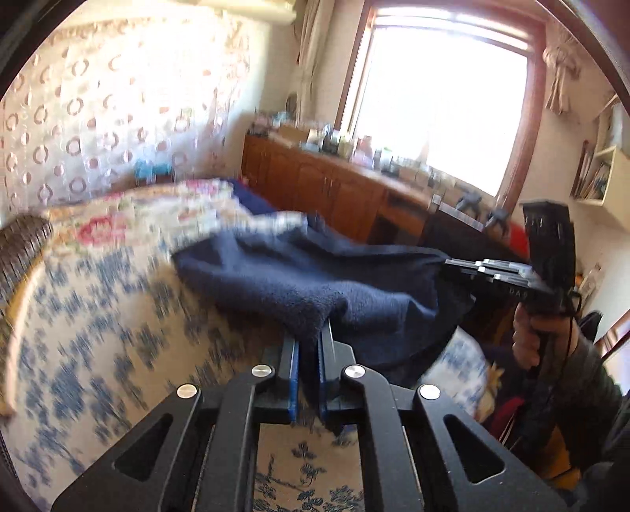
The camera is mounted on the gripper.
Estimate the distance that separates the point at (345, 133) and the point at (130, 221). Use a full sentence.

The distance of the point at (345, 133) from the point at (130, 221) is about 1.78 m.

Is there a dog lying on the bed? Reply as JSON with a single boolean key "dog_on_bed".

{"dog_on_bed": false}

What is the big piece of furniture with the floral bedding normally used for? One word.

Sleeping

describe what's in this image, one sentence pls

A gripper holds up a dark blue cloth over a bed with floral bedding, while a person's hand holds another gripper device on the right, in a bedroom with a bright window and wooden cabinets.

